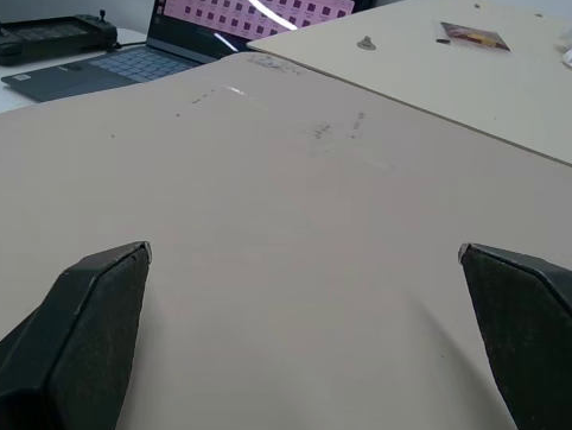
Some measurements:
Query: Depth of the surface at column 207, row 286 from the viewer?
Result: 13 centimeters
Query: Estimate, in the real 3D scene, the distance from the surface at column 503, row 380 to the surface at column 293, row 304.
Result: 6 centimeters
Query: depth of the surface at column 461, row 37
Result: 42 centimeters
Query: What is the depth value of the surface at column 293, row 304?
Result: 13 centimeters
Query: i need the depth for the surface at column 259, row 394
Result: 10 centimeters
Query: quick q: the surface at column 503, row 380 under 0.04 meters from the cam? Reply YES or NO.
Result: NO
